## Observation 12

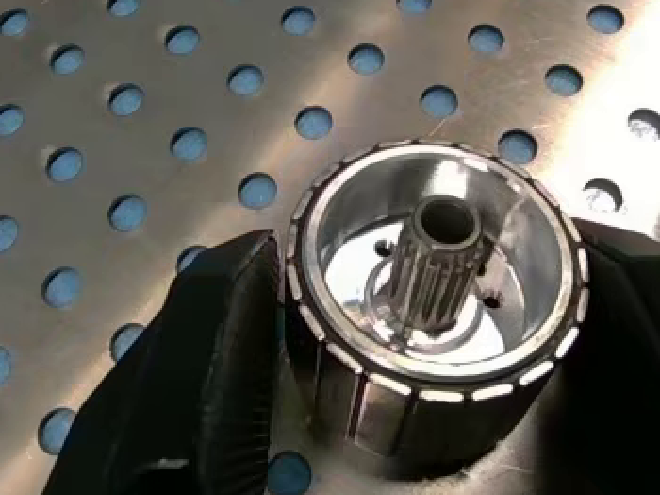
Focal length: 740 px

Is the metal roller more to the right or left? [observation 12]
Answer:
Right.
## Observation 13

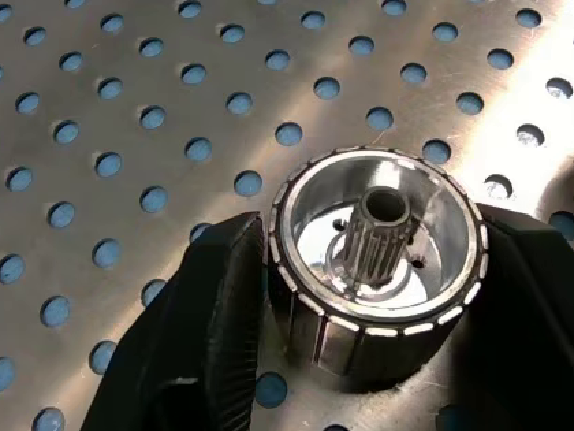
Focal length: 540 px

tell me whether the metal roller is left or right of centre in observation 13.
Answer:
Right.
